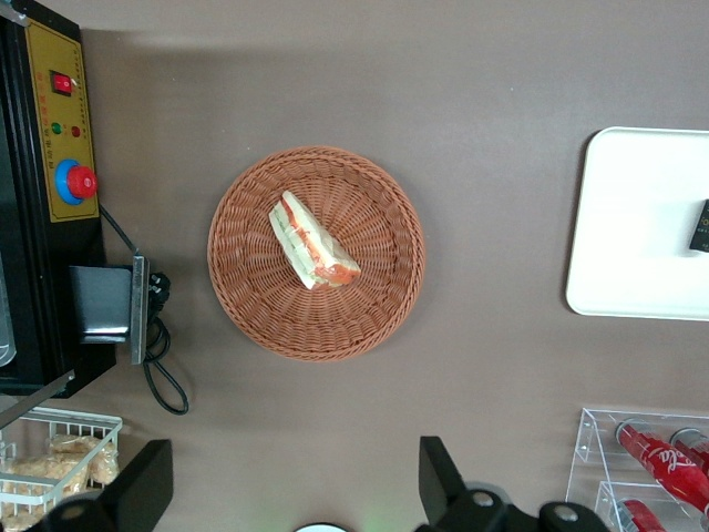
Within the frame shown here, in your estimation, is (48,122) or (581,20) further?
(581,20)

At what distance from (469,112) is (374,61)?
14.5cm

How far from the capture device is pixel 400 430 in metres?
0.683

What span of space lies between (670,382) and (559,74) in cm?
48.7

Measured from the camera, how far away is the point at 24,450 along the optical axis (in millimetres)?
714

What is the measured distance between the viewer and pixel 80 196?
1.839 feet

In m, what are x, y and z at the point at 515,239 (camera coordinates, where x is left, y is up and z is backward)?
(-0.228, 0.046, -0.618)

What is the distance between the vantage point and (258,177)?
565mm

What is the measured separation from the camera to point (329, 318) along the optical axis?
0.635 m

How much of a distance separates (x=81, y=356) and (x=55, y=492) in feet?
0.569

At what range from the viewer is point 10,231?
484mm

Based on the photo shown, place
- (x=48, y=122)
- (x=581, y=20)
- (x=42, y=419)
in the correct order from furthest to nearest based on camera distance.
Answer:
(x=42, y=419) → (x=581, y=20) → (x=48, y=122)

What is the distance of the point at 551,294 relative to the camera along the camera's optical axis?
2.072ft

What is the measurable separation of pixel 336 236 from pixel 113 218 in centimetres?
33.0

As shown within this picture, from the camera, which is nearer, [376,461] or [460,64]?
[460,64]

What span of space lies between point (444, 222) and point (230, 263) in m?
0.308

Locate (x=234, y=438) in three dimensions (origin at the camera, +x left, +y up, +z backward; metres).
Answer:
(0.200, -0.271, -0.695)

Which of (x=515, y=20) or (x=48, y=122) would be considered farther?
(x=515, y=20)

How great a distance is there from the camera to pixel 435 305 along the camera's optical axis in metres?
0.640

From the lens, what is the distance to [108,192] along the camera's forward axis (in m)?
0.620

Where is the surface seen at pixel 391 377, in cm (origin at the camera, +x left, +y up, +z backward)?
(-5.3, -16.4, -66.5)

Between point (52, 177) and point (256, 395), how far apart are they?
1.334 ft

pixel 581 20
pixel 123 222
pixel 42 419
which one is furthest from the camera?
pixel 42 419
